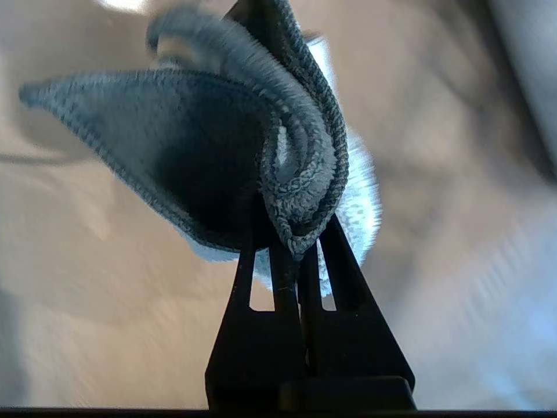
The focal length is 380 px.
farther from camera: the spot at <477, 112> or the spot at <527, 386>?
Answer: the spot at <527, 386>
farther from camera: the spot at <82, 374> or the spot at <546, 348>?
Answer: the spot at <546, 348>
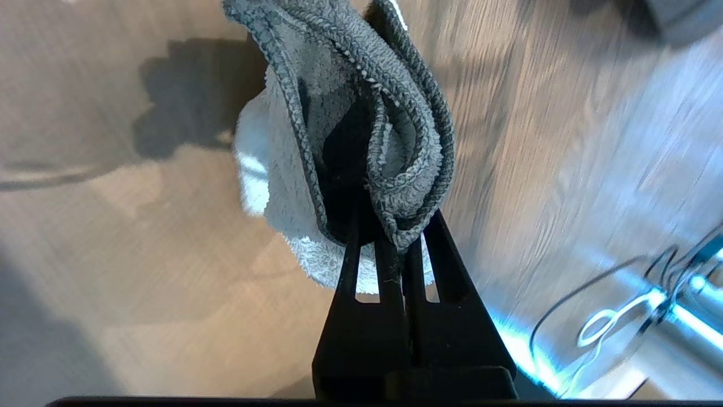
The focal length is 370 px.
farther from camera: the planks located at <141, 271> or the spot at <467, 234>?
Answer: the spot at <467, 234>
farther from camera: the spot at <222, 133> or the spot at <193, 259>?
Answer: the spot at <193, 259>
